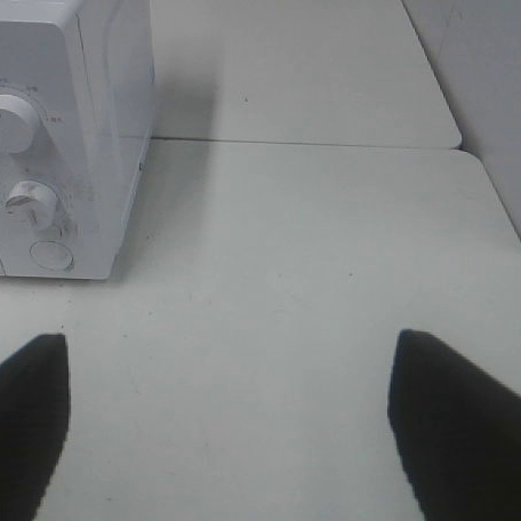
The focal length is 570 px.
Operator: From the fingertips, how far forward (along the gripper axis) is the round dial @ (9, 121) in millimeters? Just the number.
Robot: 278
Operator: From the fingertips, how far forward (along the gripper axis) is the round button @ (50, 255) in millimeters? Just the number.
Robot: 350
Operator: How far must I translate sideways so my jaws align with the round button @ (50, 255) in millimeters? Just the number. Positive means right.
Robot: -145
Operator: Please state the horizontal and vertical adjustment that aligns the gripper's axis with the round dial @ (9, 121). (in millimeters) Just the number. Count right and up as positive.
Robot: [-139, +1]
